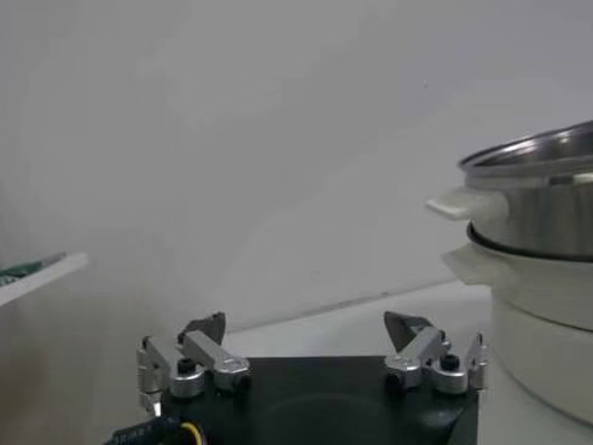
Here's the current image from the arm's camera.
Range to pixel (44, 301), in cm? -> 71.3cm
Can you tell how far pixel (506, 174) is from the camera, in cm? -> 31.5cm
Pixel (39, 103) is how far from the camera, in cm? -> 66.2cm
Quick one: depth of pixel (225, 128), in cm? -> 65.8cm
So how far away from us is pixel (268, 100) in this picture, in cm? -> 65.0cm
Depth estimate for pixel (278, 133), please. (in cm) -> 65.7cm
